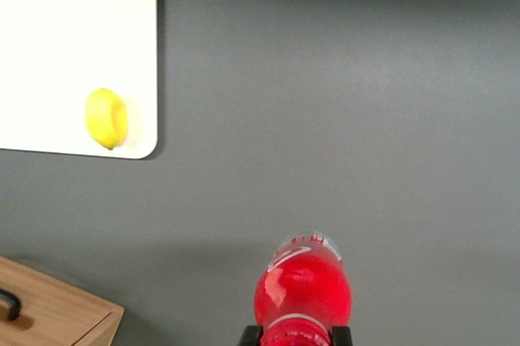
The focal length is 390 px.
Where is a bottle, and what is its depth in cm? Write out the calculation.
Location: (302, 295)
Opposite edges: (256, 321), (347, 321)
Apparent size = 347 - 256 = 91 px
Actual size: about 4.2 cm
Depth = focal length * actual size / apparent size = 390 * 4.2 / 91 = 18.0 cm
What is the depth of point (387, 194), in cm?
62.6
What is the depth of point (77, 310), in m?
0.60
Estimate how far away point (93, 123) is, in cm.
53.6
